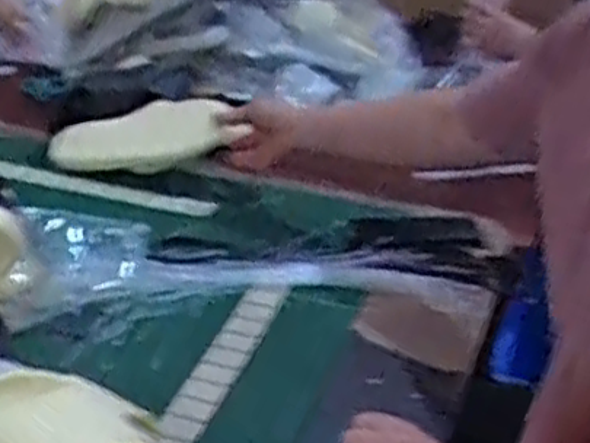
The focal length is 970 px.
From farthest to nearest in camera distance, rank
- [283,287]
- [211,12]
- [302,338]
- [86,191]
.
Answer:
[211,12] → [86,191] → [283,287] → [302,338]

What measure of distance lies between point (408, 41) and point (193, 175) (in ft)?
2.77

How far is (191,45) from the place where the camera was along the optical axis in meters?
1.96

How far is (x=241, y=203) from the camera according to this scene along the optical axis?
1428 millimetres

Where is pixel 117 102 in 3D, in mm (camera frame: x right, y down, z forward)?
(-317, -212, 1724)

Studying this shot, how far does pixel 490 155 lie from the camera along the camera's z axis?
1.09 meters

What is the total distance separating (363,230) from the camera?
1356mm

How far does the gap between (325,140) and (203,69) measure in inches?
26.21

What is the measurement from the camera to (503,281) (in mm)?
1223

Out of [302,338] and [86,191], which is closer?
[302,338]

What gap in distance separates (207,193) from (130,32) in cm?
69.2

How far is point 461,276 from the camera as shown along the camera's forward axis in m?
1.24

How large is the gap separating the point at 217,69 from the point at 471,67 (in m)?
0.57

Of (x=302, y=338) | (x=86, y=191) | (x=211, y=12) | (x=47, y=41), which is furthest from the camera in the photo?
(x=47, y=41)

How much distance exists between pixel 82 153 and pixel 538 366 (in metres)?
0.75

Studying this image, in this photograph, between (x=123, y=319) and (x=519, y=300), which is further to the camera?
(x=519, y=300)

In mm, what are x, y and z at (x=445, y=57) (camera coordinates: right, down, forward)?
(332, -364, 2196)

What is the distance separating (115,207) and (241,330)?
389 mm

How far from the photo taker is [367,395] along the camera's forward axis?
101.9 centimetres

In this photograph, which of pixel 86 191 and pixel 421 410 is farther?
pixel 86 191

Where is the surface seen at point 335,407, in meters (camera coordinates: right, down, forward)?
(0.042, 0.194, 1.022)

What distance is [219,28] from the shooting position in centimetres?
189.0

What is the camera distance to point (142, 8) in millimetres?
1987
